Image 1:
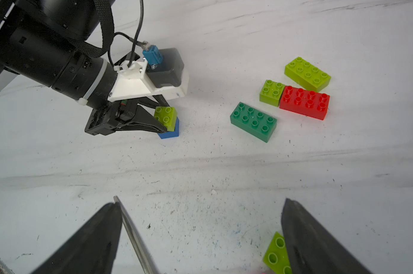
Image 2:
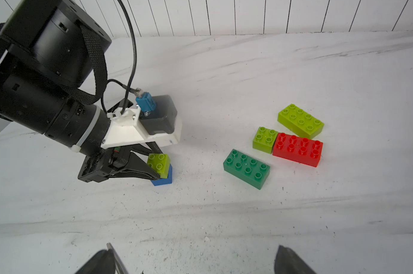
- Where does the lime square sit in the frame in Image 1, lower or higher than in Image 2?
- higher
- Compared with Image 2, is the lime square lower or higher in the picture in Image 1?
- higher
